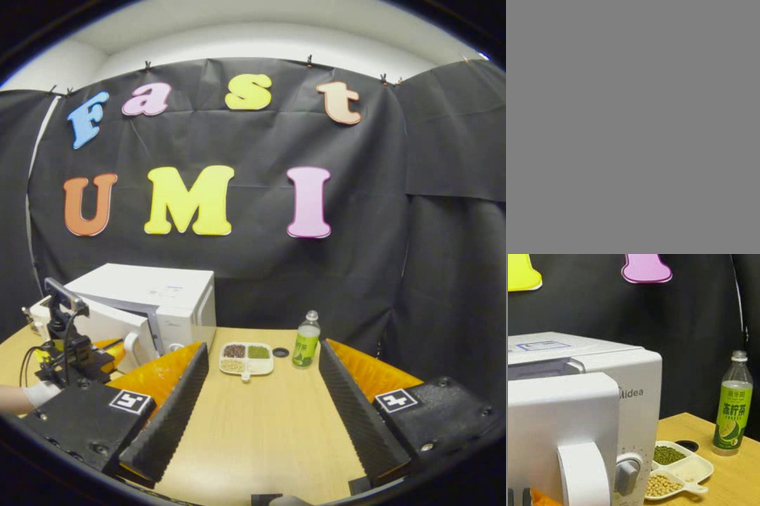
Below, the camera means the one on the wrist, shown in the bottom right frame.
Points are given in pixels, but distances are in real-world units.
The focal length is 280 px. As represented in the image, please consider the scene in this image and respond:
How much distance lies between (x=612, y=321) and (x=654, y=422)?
0.490 m

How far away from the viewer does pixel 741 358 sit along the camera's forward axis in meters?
0.461

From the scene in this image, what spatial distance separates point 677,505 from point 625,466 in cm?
19.4

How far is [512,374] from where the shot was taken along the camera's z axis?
0.178 metres

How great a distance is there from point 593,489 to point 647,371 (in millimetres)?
113

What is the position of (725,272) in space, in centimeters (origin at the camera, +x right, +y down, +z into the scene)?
(33.1, -37.6, 82.7)

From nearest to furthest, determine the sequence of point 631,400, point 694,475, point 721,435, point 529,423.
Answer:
point 529,423, point 631,400, point 694,475, point 721,435

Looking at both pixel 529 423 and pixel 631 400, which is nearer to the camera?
pixel 529 423

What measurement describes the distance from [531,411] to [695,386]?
756mm

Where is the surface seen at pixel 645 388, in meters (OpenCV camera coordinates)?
(0.009, 0.008, 0.219)

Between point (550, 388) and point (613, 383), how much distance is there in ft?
0.113

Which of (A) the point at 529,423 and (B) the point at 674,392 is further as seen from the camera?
(B) the point at 674,392

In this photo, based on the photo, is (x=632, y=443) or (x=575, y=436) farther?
(x=632, y=443)

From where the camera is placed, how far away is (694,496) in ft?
1.239

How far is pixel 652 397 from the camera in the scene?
0.740 feet

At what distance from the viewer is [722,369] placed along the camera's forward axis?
0.883m

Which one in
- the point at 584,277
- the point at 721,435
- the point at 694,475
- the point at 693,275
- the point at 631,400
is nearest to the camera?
the point at 631,400

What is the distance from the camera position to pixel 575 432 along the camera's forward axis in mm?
140

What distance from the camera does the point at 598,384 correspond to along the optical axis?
0.479 ft

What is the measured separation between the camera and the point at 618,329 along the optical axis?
0.688m

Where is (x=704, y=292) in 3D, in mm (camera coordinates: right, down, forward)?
(233, -286, 799)

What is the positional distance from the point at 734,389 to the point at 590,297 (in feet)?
1.335

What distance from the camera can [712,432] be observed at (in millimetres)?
599
